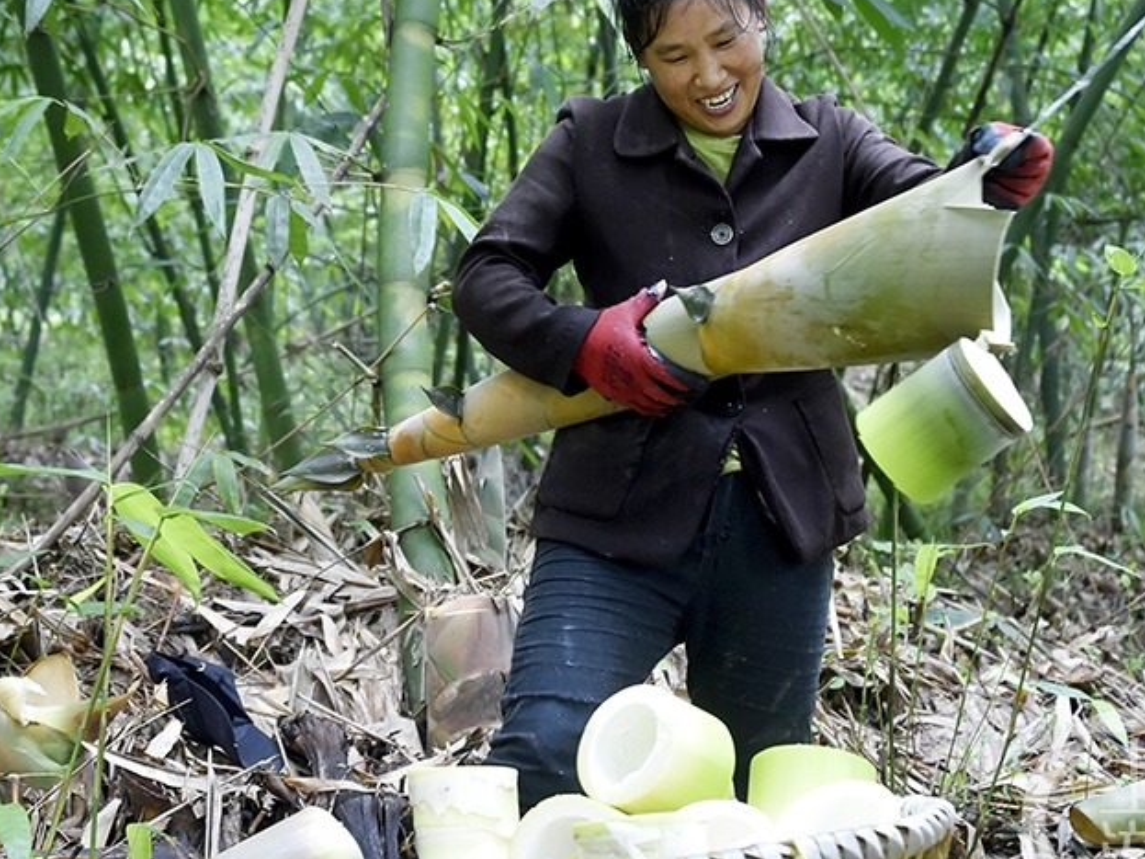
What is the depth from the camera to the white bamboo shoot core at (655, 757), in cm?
150.1
